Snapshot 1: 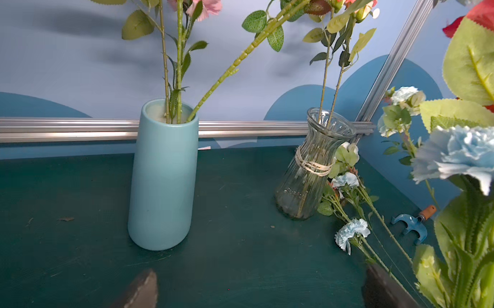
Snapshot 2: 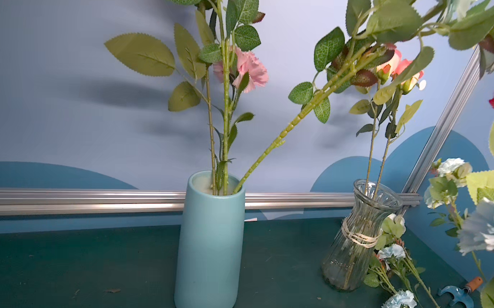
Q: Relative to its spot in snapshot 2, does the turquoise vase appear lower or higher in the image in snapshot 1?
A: higher
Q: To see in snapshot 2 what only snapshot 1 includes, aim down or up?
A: down
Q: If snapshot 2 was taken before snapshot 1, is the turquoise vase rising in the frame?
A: yes
